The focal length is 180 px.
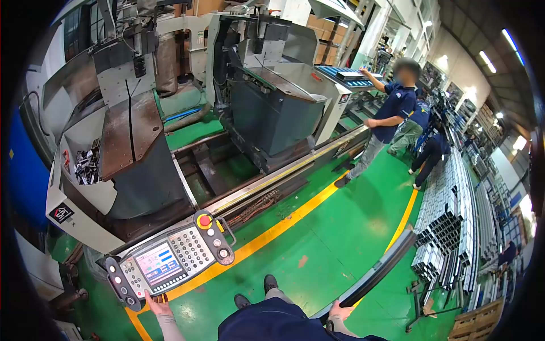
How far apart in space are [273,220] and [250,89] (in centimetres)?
122.7

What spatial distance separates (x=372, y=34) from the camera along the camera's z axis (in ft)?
16.203

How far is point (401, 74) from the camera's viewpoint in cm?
124.6

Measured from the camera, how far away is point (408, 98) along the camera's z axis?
125.4 cm

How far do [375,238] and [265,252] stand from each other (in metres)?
1.411

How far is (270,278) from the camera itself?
4.330 ft

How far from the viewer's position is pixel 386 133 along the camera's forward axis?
158.9cm

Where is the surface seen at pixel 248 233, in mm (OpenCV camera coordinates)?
(-273, 584, 1576)

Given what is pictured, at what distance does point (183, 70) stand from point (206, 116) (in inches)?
38.17

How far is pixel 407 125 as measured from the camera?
291.3 cm

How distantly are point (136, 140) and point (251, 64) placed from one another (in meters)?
0.930

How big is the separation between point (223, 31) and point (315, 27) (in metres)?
4.081

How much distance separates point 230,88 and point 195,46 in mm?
1271

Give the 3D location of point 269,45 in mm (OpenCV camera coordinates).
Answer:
(-52, -907, 1014)

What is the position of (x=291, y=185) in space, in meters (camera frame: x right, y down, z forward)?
(0.149, 0.137, 1.786)

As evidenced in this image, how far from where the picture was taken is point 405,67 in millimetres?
1130

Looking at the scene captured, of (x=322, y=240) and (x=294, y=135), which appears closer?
(x=294, y=135)

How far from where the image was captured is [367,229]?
1936mm

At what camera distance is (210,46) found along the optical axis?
126.7 cm
